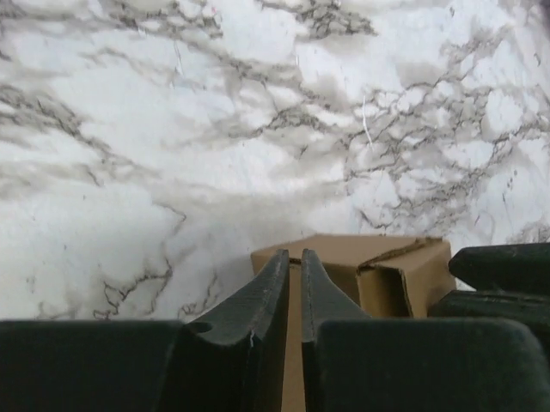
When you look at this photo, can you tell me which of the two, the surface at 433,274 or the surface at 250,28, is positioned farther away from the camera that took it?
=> The surface at 250,28 is the farther one.
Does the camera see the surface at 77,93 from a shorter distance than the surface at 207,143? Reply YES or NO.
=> YES
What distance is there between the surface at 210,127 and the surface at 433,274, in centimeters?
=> Just about 13.5cm.
